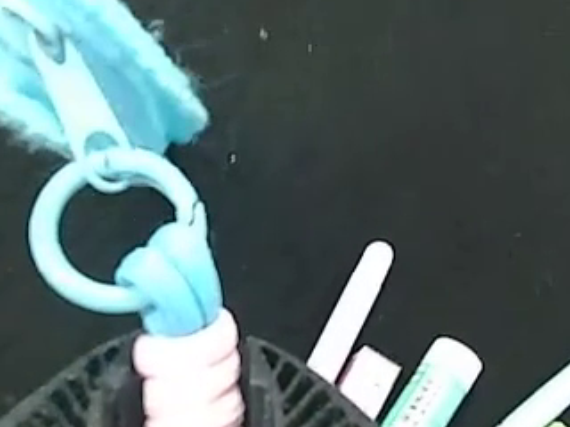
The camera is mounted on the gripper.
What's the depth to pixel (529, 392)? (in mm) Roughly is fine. 316 mm.
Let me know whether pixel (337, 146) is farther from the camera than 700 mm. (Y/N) N.
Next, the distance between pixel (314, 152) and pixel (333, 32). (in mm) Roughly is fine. 55 mm.
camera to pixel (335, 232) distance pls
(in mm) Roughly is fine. 322 mm.
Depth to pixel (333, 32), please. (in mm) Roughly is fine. 348 mm.
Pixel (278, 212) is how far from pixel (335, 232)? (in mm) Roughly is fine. 24 mm.
